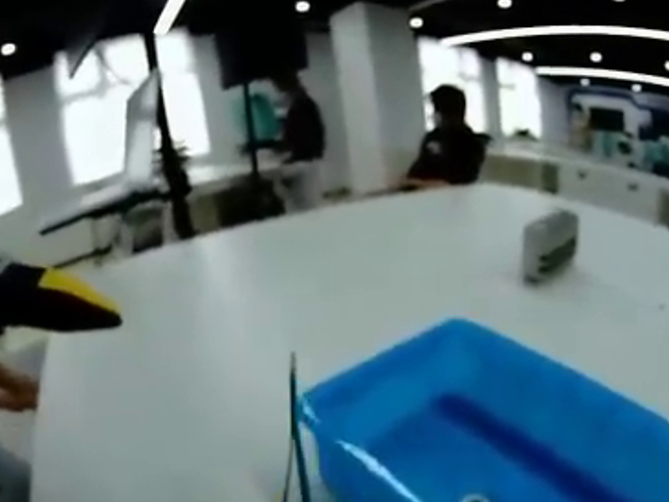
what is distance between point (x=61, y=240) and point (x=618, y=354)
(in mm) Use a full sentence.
Measured in 3D, the distance from point (x=61, y=240) to point (x=618, y=354) is 4322 mm.
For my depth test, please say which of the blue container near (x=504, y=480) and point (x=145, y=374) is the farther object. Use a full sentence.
Between the blue container near (x=504, y=480) and point (x=145, y=374), the one lying at greater depth is point (x=145, y=374).
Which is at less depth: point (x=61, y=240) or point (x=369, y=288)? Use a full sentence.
Of point (x=61, y=240) and point (x=369, y=288), the camera is closer to point (x=369, y=288).
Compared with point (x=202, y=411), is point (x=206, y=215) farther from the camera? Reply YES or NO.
YES.
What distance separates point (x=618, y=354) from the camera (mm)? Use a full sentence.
From where the picture was taken, point (x=618, y=354) is about 264 mm away.
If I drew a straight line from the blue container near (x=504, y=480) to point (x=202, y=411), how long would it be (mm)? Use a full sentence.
Between the blue container near (x=504, y=480) and point (x=202, y=411), the distance is 198 mm.
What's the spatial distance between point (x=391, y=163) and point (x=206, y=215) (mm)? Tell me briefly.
As the crow flies, point (x=391, y=163) to point (x=206, y=215) is 2011 mm.
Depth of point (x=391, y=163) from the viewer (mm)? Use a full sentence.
The estimated depth of point (x=391, y=163) from the camera is 3888 mm.
